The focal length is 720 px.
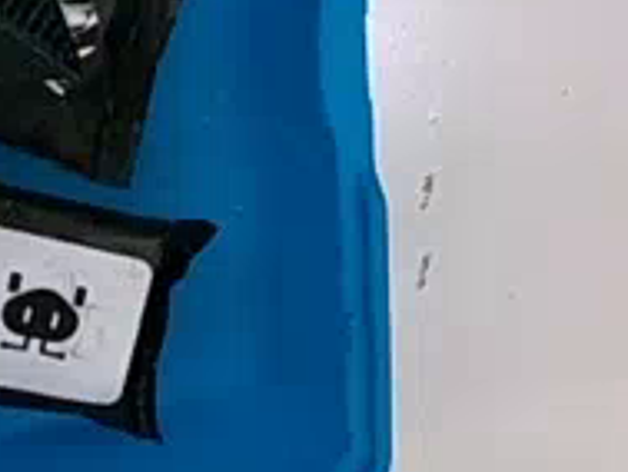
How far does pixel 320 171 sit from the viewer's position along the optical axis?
246 mm

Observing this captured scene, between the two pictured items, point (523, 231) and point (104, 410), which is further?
point (523, 231)

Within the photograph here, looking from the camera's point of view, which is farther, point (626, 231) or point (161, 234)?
point (626, 231)

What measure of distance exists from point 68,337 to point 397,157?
15.2cm

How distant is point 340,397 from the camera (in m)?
0.258

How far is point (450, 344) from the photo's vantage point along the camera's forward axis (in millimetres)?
339

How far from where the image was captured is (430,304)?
1.089 ft

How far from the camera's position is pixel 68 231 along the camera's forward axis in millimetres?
254

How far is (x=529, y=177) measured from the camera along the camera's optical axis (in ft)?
1.088

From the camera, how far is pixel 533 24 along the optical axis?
12.45 inches

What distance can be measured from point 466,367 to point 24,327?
0.656 feet

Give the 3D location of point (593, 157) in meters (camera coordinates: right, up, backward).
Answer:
(0.132, 0.037, -0.338)

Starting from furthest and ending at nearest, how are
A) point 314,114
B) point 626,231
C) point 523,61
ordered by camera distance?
point 626,231
point 523,61
point 314,114

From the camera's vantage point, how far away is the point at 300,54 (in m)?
0.243

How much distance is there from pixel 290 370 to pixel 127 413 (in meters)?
0.067

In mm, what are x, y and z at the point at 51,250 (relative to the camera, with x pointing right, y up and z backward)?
(-90, -6, -253)

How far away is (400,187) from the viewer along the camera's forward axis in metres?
0.316

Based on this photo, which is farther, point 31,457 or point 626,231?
point 626,231

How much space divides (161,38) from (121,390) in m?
0.129

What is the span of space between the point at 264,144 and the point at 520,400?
187mm

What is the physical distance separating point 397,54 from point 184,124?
0.092 metres

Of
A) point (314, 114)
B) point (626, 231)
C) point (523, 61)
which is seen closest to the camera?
point (314, 114)

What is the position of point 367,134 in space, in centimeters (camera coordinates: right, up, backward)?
(1.7, 3.2, -23.5)
